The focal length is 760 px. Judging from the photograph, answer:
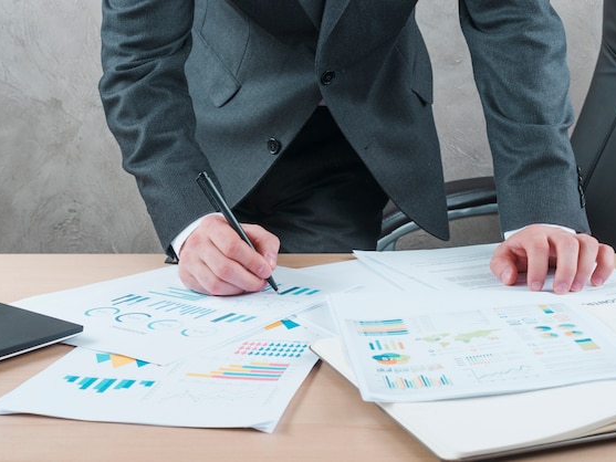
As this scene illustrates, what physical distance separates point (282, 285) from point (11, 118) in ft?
4.59

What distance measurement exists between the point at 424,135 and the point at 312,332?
2.25 feet

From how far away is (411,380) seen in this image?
572mm

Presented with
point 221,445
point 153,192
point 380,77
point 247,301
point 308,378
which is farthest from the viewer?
point 380,77

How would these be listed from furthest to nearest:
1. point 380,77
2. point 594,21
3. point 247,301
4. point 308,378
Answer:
point 594,21 → point 380,77 → point 247,301 → point 308,378

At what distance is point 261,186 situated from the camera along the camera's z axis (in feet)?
4.58

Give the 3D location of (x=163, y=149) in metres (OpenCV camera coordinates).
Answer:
(-0.20, -0.11, 1.05)

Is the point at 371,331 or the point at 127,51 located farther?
the point at 127,51

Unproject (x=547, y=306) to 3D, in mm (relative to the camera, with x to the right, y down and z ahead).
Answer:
(234, 74, 739)

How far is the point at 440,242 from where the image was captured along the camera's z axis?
203 centimetres

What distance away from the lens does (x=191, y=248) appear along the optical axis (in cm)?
92

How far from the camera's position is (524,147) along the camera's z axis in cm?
106

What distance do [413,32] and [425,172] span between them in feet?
0.91

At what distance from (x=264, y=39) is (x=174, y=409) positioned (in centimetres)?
85

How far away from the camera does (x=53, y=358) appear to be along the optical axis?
69 centimetres

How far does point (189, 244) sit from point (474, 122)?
3.87ft

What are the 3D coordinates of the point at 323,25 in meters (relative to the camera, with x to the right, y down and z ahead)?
(0.02, -0.31, 1.14)

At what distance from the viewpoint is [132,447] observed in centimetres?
51

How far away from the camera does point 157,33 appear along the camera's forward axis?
112 centimetres

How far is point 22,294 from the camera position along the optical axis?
2.96 feet

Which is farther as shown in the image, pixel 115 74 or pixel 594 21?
pixel 594 21

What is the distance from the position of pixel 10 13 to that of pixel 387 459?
1.83 meters

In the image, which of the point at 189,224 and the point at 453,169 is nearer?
the point at 189,224
